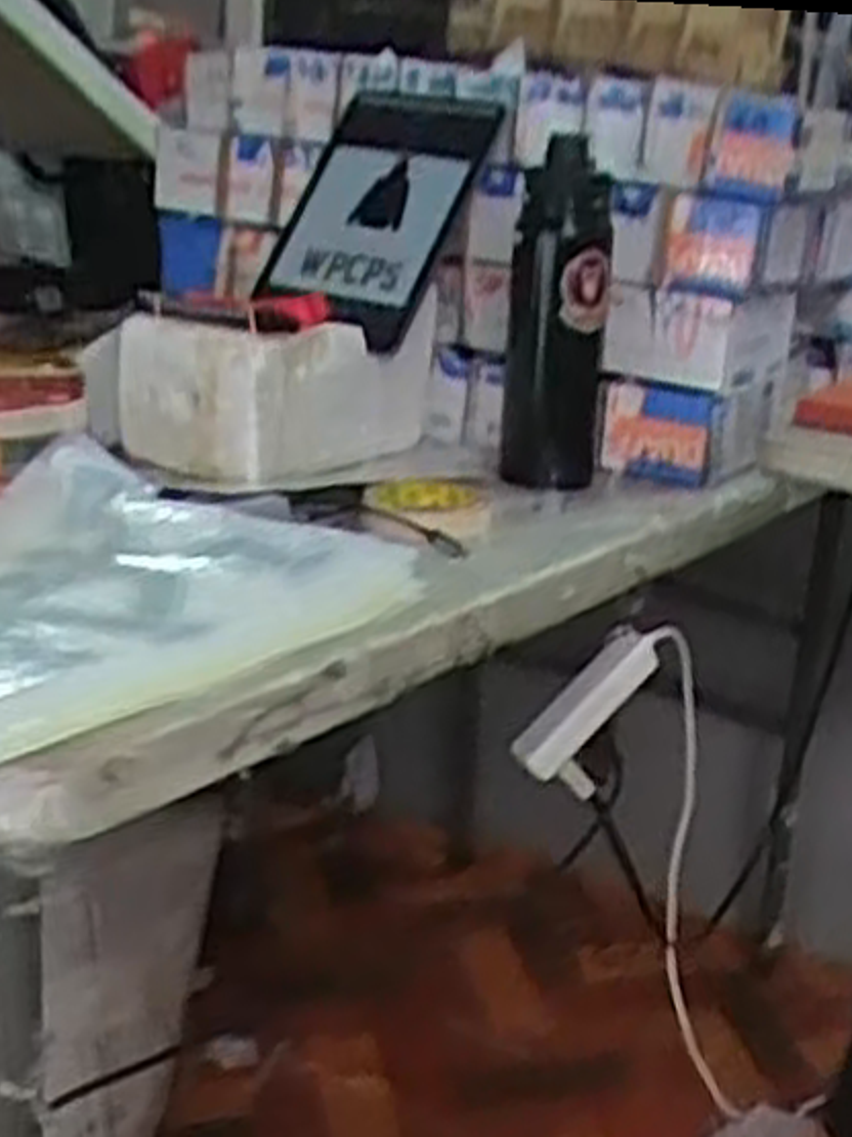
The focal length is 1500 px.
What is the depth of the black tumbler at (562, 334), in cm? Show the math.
Endpoints: (571, 132), (547, 489)
Real span: about 28.2 cm
Span in the image = sqrt((571 - 547)^2 + (489 - 132)^2) = 358 px
Depth = focal length * real span / span in the image = 1500 * 28.2 / 358 = 118.2 cm
